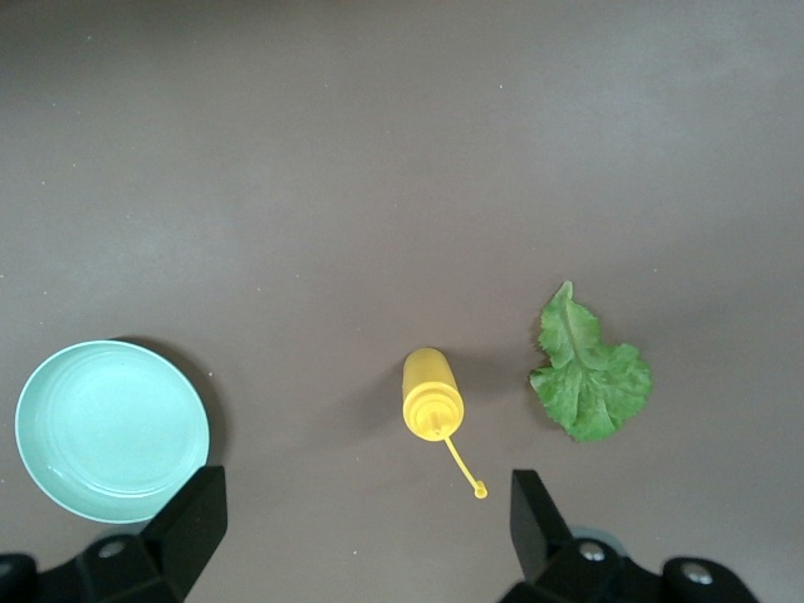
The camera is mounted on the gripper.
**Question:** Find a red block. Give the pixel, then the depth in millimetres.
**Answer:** I can't spot any red block.

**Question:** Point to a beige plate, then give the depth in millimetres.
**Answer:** This image doesn't seem to have a beige plate in it.

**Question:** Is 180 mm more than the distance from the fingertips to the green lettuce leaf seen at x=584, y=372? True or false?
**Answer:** false

